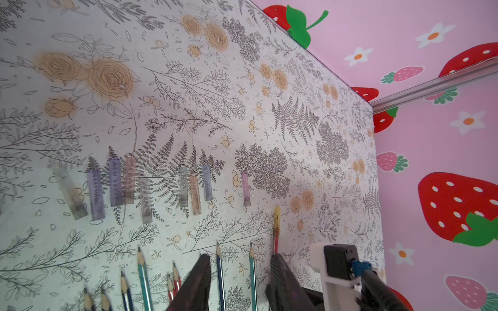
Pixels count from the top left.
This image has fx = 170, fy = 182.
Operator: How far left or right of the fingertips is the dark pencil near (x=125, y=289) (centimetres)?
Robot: About 11.7 centimetres to the left, I think.
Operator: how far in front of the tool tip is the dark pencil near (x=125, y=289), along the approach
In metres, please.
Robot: 0.038 metres or so.
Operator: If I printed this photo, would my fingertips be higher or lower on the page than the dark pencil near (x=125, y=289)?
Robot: The fingertips are higher in the photo.
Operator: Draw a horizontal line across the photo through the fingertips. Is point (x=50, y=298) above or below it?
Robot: In the photo, point (x=50, y=298) is below the fingertips.
